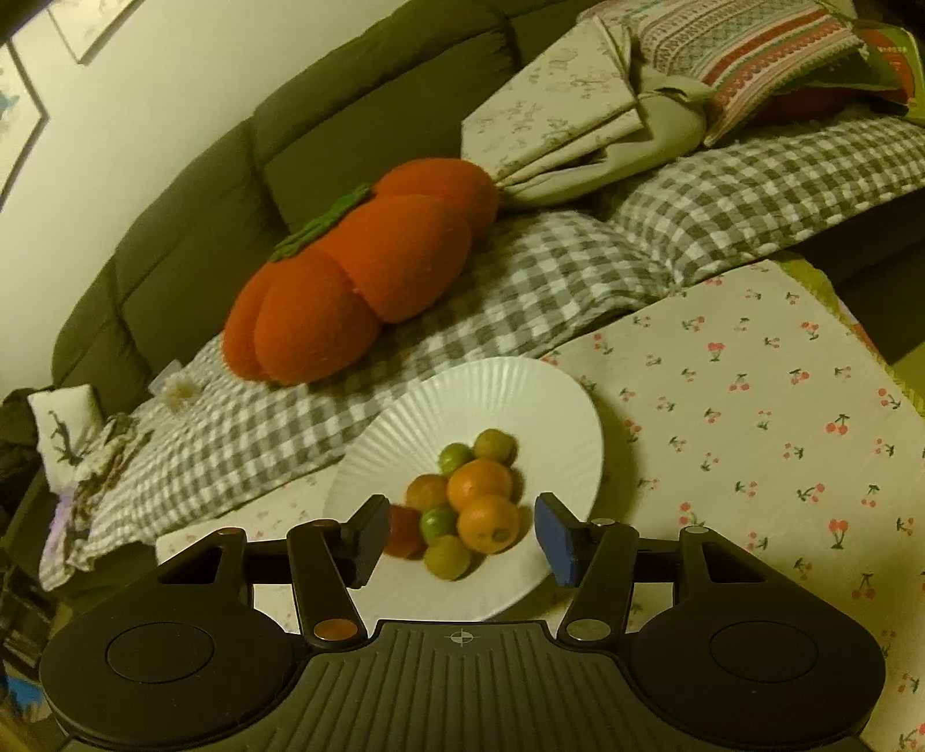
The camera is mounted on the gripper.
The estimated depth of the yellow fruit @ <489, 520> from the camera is 23.3 cm.
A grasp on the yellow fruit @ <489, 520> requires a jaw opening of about 3.6 cm.
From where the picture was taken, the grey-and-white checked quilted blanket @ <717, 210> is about 31.5 cm away.
